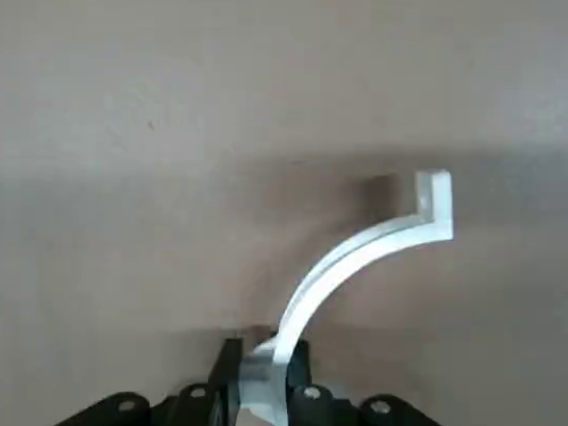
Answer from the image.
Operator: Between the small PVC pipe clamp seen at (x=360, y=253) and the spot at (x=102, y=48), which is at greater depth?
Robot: The spot at (x=102, y=48), by depth.
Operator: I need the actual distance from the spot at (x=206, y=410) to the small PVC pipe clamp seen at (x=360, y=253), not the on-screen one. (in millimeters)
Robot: About 64 millimeters.
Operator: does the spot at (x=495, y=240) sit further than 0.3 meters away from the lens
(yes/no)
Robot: No
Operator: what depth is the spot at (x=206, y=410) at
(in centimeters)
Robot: 10.0 centimeters.
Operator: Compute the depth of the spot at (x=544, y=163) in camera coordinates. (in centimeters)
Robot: The depth is 15.7 centimeters.
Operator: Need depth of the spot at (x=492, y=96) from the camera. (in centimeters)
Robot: 15.5 centimeters.
